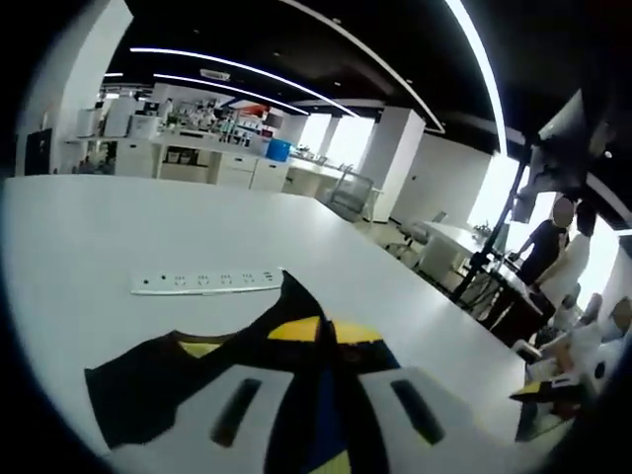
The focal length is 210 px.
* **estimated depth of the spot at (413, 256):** 3118 mm.
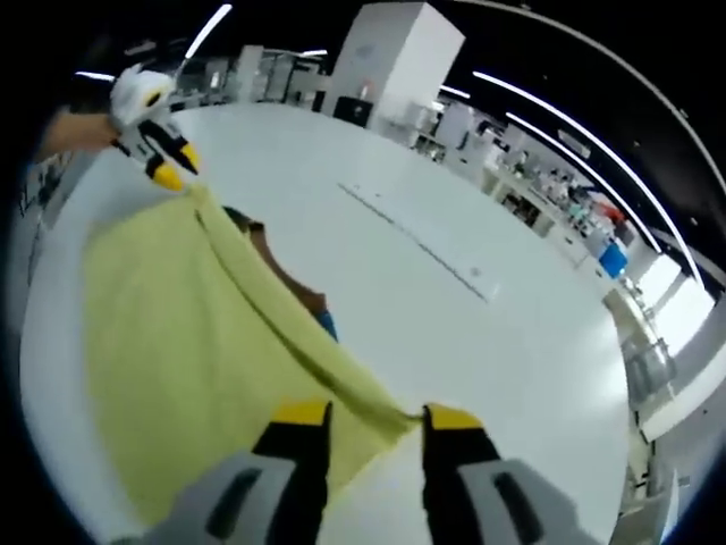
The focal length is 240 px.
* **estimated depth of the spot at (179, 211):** 200 mm.
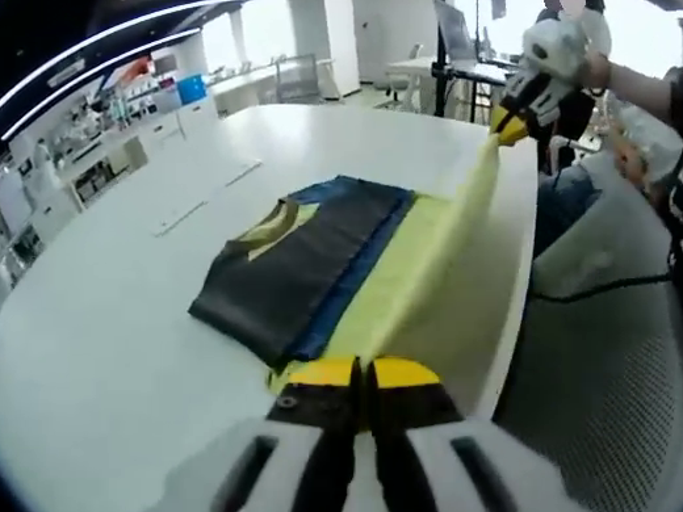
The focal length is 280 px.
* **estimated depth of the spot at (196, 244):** 424 mm.
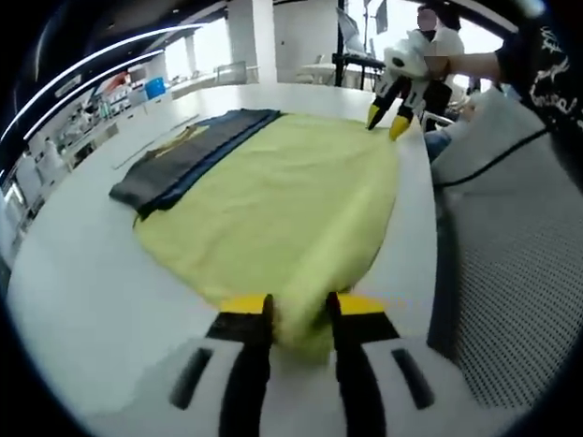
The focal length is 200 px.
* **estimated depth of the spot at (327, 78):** 2025 mm.
